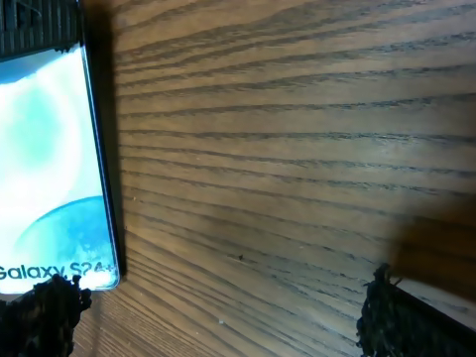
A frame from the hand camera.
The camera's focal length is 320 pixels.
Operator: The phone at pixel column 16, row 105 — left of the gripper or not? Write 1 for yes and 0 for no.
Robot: 1
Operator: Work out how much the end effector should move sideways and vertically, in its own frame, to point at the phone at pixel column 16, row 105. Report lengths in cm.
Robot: It's 10.4 cm left and 3.8 cm up.
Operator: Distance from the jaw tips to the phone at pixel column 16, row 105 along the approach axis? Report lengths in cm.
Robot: 8.6 cm more.
